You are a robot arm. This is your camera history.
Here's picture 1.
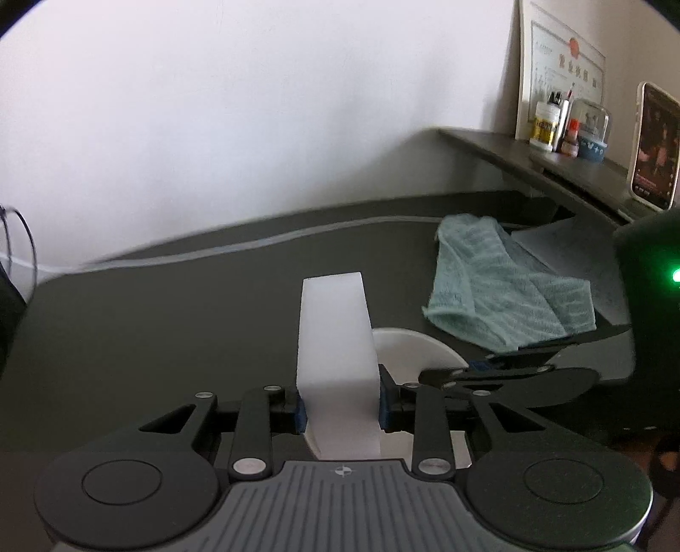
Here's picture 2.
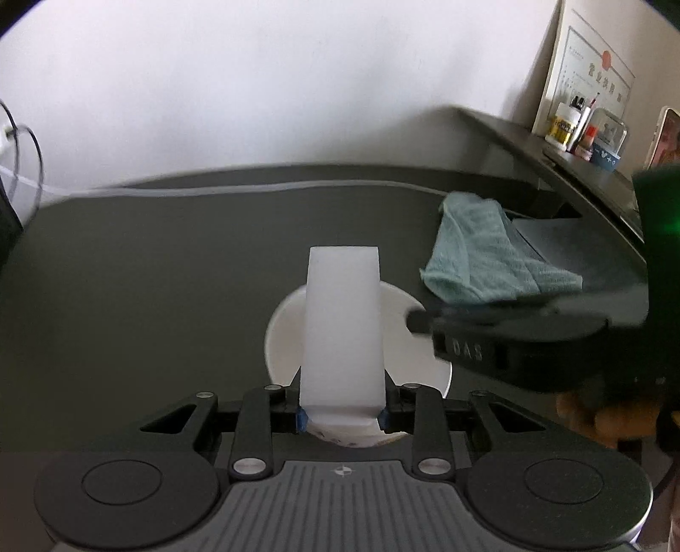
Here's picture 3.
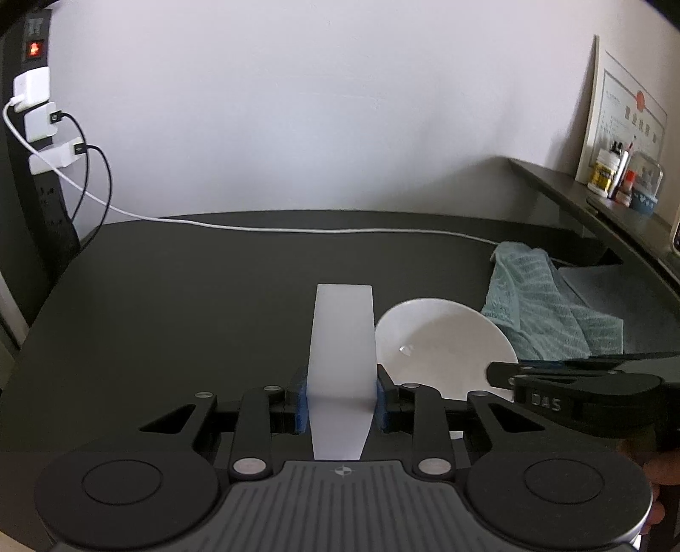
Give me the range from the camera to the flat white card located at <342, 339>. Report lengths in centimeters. approximately 12.9 cm
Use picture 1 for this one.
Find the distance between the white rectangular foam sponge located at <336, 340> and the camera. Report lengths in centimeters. approximately 11.1 cm
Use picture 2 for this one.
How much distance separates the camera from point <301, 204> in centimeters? approximately 37.1 cm
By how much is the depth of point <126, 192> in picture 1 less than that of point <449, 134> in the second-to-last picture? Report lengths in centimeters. 14.1 cm
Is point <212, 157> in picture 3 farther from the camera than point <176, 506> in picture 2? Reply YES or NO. YES
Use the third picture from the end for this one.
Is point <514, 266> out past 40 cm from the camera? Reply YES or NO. NO
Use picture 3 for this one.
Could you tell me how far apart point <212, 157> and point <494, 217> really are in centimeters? approximately 50.7 cm
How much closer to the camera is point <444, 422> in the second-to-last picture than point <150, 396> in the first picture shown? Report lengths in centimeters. 14.2 cm
